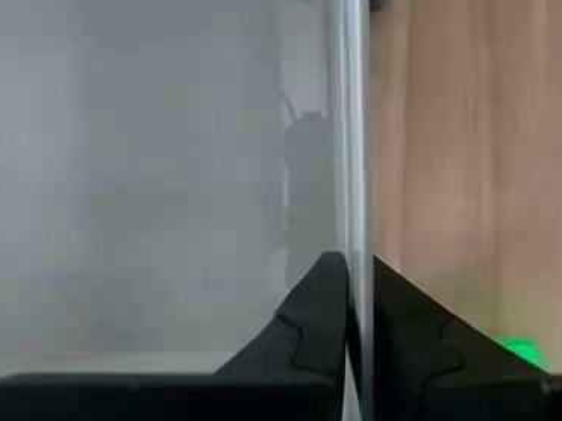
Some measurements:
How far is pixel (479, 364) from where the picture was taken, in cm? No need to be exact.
6 centimeters
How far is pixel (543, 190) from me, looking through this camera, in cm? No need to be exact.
26 centimeters
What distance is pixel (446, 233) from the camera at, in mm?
281 millimeters
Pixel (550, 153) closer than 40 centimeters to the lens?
yes
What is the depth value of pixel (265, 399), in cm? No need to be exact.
4 centimeters
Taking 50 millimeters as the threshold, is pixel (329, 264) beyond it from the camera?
yes
